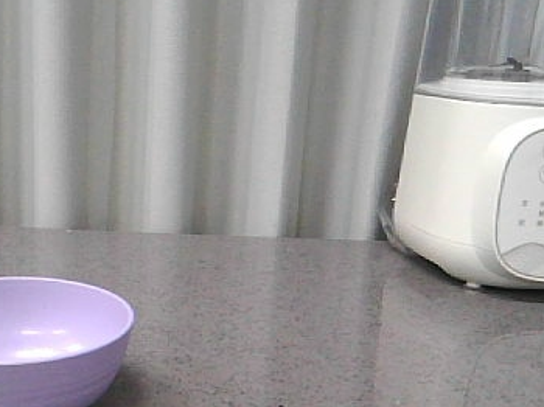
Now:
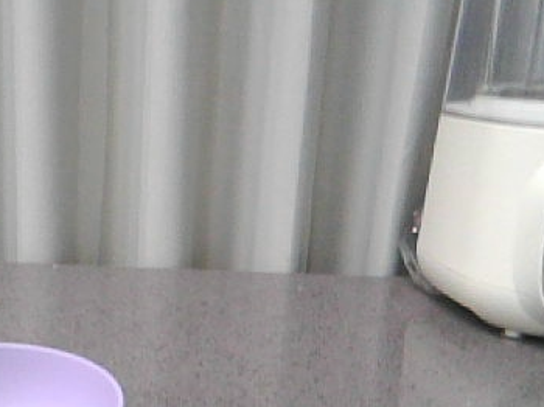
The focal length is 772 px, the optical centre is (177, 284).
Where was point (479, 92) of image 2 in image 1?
[447, 73]
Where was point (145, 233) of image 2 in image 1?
[149, 203]
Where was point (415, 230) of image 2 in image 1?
[393, 199]
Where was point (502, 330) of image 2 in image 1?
[464, 281]
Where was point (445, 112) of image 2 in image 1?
[417, 92]
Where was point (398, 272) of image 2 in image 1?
[377, 237]
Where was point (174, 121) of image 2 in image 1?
[176, 101]
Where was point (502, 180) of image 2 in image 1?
[463, 149]
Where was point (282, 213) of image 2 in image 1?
[273, 184]
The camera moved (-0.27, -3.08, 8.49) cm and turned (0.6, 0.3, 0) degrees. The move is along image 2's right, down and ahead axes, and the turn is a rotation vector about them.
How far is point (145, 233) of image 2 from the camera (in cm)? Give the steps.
Match in image 1: (149, 203)
Lens distortion: small
With the camera's turn undone = (149, 203) rotated by (-0.6, -0.3, 0) degrees = (145, 211)
Shift in y = 211 − 233 = -22 px
Pixels from centre = 211 − 284 = -73 px
Depth = (focal length × move down − pixels from centre × move ahead) ÷ shift = (772 × (-3.08) − (-73) × 8.49) ÷ (-22) = (-2377.76 − (-619.77)) ÷ (-22) = -1757.99 ÷ (-22) = 79.9 cm
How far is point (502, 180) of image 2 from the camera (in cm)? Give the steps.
Match in image 1: (463, 149)
Lens distortion: small
With the camera's turn undone = (463, 149) rotated by (-0.6, -0.3, 0) degrees = (458, 158)
Shift in x = 458 − 502 = -44 px
Pixels from centre = 458 − 177 = 281 px
Depth = (focal length × move right − pixels from centre × move ahead) ÷ shift = (772 × (-0.27) − 281 × 8.49) ÷ (-44) = (-208.44 − 2385.69) ÷ (-44) = -2594.13 ÷ (-44) = 59.0 cm
